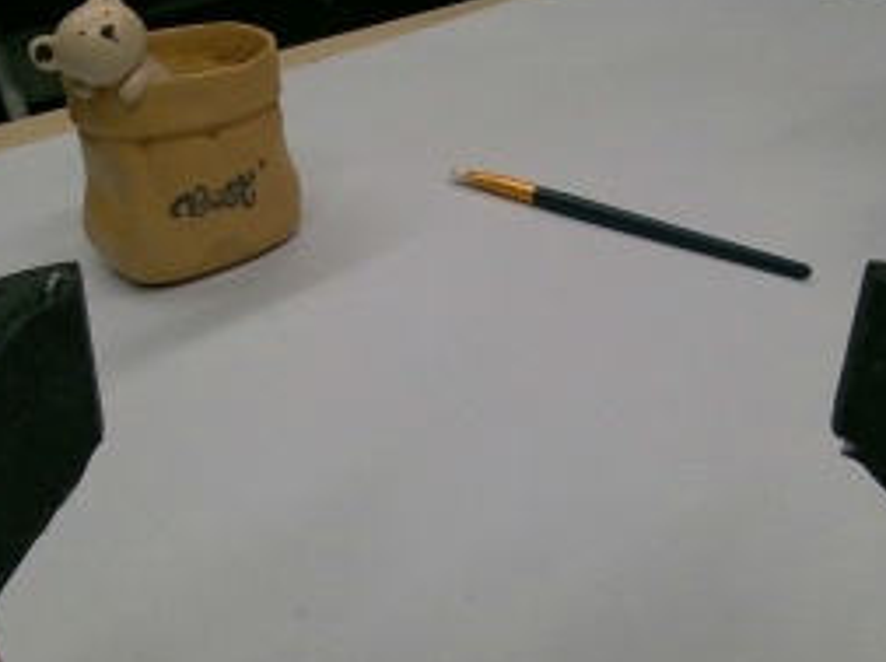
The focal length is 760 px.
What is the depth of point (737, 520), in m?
0.19
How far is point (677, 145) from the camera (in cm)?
36.8
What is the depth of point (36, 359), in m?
0.08
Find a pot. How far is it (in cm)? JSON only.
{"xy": [183, 155], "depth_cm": 26.3}
